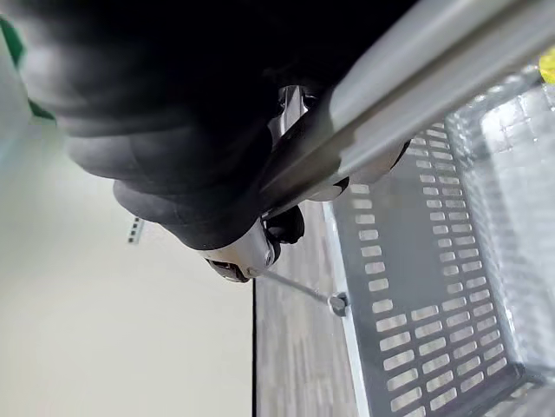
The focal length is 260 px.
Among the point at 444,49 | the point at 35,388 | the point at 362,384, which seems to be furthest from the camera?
the point at 35,388

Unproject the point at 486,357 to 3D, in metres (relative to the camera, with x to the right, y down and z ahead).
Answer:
(0.196, 0.127, 0.236)

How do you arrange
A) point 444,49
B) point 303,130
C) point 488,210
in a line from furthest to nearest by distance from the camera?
1. point 488,210
2. point 303,130
3. point 444,49

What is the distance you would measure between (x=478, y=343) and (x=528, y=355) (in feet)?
0.165

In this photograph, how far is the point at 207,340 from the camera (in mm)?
2194

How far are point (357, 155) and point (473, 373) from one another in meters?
0.264

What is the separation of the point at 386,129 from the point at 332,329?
1.345m

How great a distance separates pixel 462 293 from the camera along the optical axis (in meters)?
0.248

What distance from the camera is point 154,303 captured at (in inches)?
88.20

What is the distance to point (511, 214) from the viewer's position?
0.260 meters

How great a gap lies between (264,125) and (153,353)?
95.12 inches

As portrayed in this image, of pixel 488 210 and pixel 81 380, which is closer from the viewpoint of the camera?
pixel 488 210

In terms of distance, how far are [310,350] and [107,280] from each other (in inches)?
70.75

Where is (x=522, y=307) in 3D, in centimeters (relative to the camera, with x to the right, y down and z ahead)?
(24.0, 8.5, 24.7)

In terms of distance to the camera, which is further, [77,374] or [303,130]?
[77,374]

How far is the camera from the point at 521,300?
0.248m

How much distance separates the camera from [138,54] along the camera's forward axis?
0.042 metres

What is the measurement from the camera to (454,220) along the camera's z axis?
0.874 feet

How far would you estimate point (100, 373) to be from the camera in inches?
72.90

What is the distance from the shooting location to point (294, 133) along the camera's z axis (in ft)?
0.251

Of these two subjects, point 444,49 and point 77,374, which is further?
point 77,374

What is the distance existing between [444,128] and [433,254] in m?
0.132

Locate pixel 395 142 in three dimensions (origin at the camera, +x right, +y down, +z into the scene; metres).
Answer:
(0.031, -0.019, 0.065)
